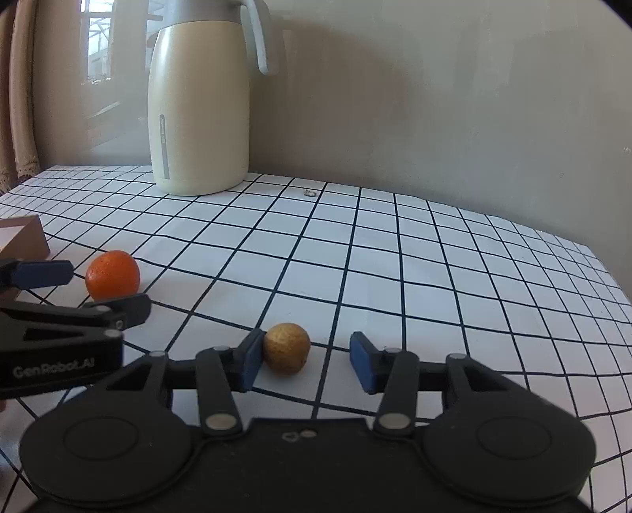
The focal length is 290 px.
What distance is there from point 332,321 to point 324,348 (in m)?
0.025

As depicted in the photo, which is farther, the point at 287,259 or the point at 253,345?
the point at 287,259

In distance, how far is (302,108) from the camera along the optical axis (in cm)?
37.4

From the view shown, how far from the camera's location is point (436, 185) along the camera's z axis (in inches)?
15.47

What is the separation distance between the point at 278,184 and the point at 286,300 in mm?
227

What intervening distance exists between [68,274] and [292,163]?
346 millimetres

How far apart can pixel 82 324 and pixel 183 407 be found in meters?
0.067

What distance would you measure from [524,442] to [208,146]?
0.361 m

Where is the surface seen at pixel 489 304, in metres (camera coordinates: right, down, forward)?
(0.155, 0.031, 0.219)

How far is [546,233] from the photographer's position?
0.358 m

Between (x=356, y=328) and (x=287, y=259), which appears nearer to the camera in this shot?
(x=356, y=328)

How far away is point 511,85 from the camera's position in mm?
278

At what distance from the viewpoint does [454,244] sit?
11.63 inches

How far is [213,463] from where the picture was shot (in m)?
0.044

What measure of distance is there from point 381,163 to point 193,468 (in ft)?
1.373

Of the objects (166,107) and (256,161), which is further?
(256,161)

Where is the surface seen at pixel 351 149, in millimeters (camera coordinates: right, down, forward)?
(60, -169, 393)

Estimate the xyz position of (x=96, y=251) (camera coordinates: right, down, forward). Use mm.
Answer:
(-212, -17, 238)

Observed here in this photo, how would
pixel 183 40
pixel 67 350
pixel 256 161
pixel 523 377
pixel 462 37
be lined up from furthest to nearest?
pixel 256 161 → pixel 462 37 → pixel 183 40 → pixel 523 377 → pixel 67 350

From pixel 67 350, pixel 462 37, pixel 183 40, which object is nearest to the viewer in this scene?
pixel 67 350

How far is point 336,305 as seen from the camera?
0.210 m

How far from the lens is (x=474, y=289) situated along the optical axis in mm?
234

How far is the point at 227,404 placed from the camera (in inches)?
2.48
